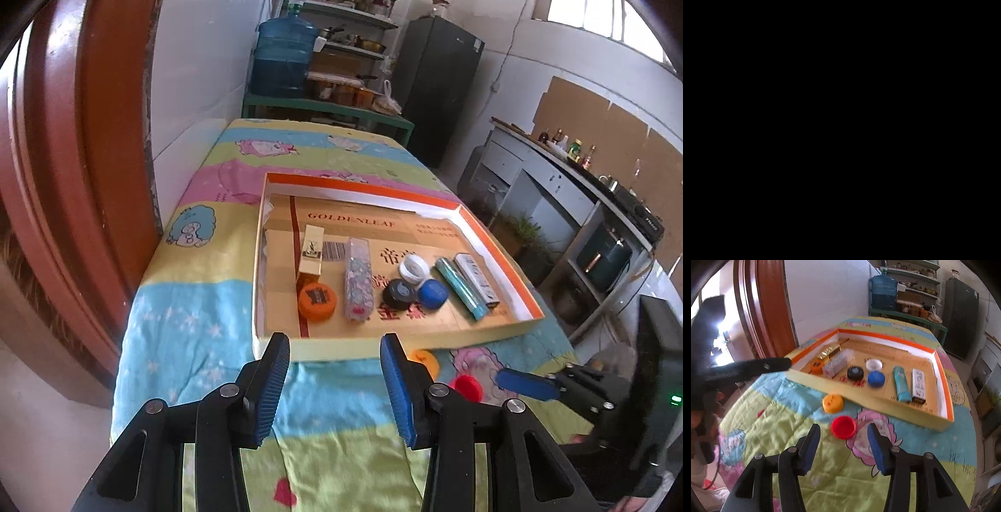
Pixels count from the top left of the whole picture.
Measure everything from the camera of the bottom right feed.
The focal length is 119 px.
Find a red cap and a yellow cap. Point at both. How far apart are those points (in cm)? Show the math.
Red cap: at (844, 429), depth ≈ 14.4 cm
Yellow cap: at (832, 403), depth ≈ 16.4 cm
Gap across the image ≈ 3.5 cm
Depth gap = 16.4 - 14.4 = 2.0 cm
Distance = √(gap across the image² + depth gap²) = √(3.5² + 2.0²) = 4.0 cm
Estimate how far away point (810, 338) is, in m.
0.382
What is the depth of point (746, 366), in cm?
7.4
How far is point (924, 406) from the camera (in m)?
0.161
